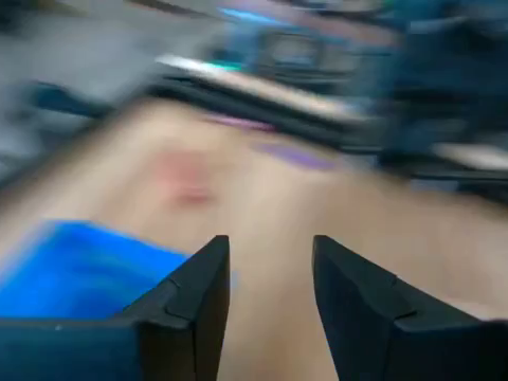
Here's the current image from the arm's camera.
[INFO] required lateral move for the blue basket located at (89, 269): Left
[INFO] the blue basket forward offset from fingertips along the tool axis: 4.2 inches
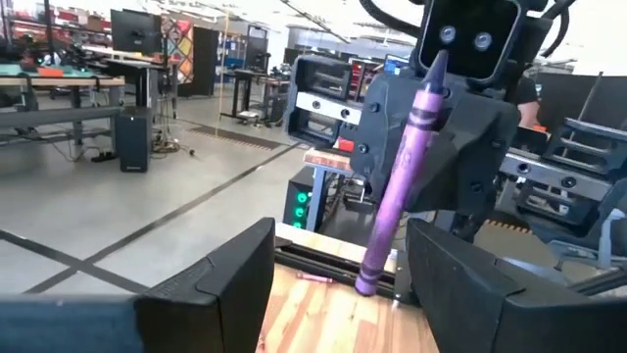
[INFO] required lateral move for the purple crayon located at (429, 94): Right
[INFO] the purple crayon forward offset from fingertips along the tool axis: 0.3 inches
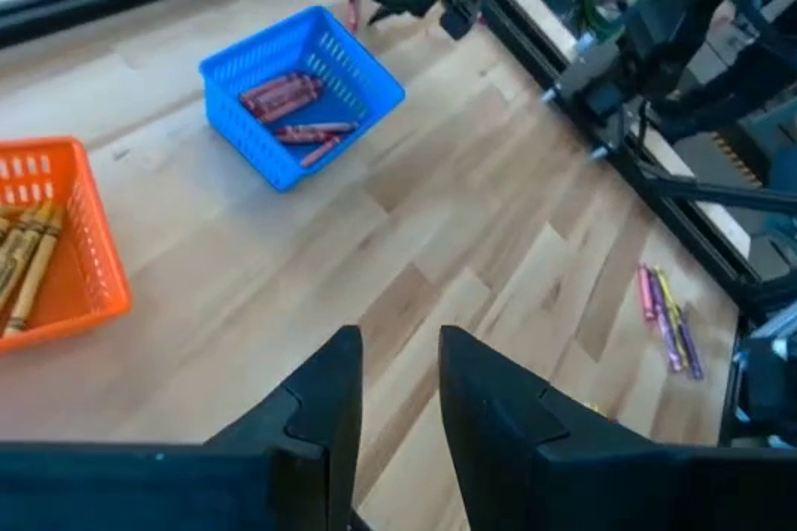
[INFO] required lateral move for the blue basket located at (306, 45): Left
[INFO] the blue basket located at (306, 45) forward offset from fingertips along the tool axis: 15.6 inches
